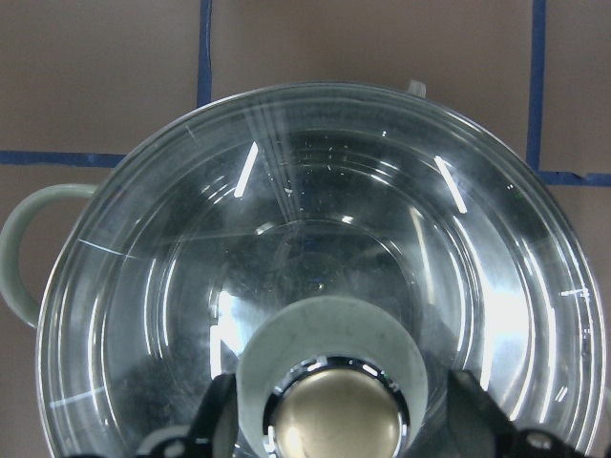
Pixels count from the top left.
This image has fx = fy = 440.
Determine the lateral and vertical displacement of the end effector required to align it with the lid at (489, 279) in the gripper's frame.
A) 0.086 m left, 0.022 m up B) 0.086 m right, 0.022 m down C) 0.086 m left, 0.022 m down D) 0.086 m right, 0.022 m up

D

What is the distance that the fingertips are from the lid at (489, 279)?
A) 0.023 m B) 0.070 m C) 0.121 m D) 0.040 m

C

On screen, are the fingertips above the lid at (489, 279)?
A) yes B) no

B

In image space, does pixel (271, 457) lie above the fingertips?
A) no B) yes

A

